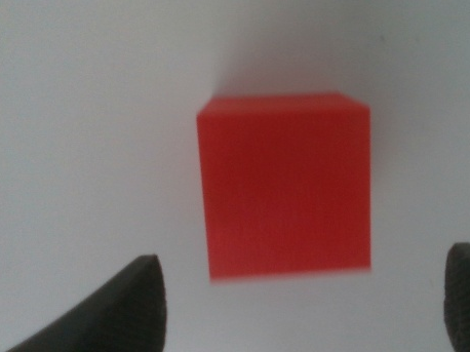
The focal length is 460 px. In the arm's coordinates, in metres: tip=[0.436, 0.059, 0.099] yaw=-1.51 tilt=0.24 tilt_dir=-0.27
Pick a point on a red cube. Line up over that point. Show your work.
Red cube: pixel (284, 186)
Spot straight below the gripper: (305, 253)
Gap right in the picture ≈ -0.005 m
Gap up in the picture ≈ 0.021 m
Picture right, in the arm's axes = (cos(yaw), sin(yaw)) = (cos(-1.51), sin(-1.51)) = (0.061, -0.998)
Picture up, in the arm's axes = (-sin(yaw), cos(yaw)) = (0.998, 0.061)
Move = gap right · picture right + gap up · picture up = -0.005 · (0.061, -0.998) + 0.021 · (0.998, 0.061) = (0.021, 0.006) m
Target = tip + move = (0.436, 0.059) + (0.021, 0.006) = (0.457, 0.065) m
Distance to move = √(0.021² + 0.006²) = 0.022 m
Lined up already (within 0.02 m)? 0.022 ≥ 0.02, so no
